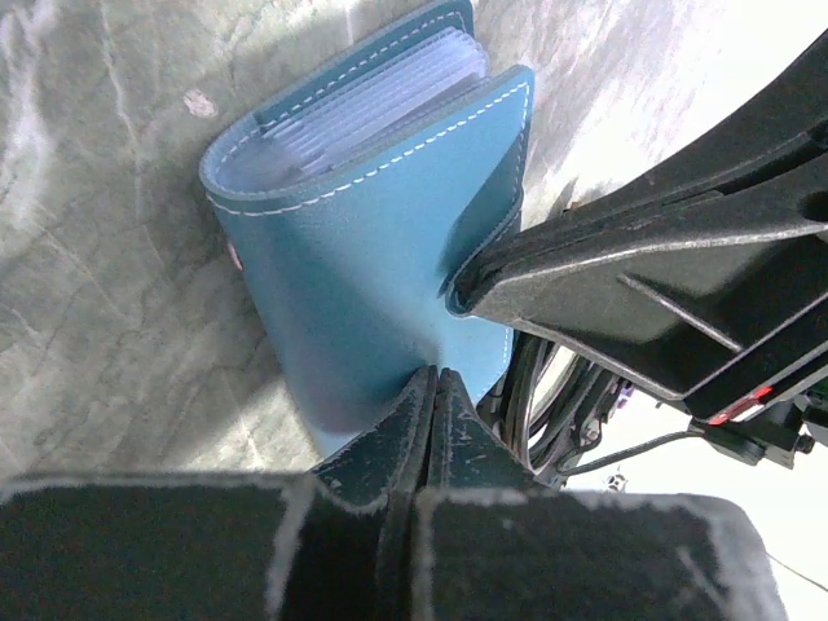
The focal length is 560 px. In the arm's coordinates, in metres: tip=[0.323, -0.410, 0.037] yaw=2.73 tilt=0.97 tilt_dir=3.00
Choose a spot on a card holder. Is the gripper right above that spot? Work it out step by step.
Card holder: pixel (361, 177)
Where the gripper would land: (369, 342)
Gap right in the image ≈ -0.021 m
Gap up in the image ≈ 0.065 m
Image right, in the arm's axes = (cos(yaw), sin(yaw)) = (cos(2.73), sin(2.73)) = (-0.916, 0.400)
Image up, in the arm's axes = (-sin(yaw), cos(yaw)) = (-0.400, -0.916)
Move = gap right × image right + gap up × image up = -0.021 × (-0.916, 0.400) + 0.065 × (-0.400, -0.916) = (-0.007, -0.068) m
Target = tip + move = (0.323, -0.410) + (-0.007, -0.068) = (0.316, -0.478) m
Length of the move = √((-0.007)² + (-0.068)²) = 0.068 m
Lined up (within 0.02 m)? 0.068 ≥ 0.02, so no
